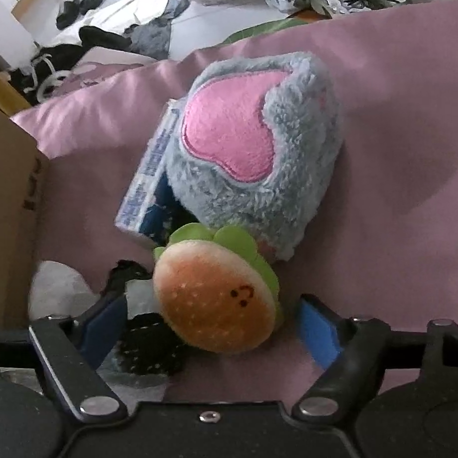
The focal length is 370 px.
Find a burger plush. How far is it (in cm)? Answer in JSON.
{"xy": [215, 297], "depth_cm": 12.7}
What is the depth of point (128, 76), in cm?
28.8
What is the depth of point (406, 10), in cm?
20.8
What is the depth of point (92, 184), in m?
0.25
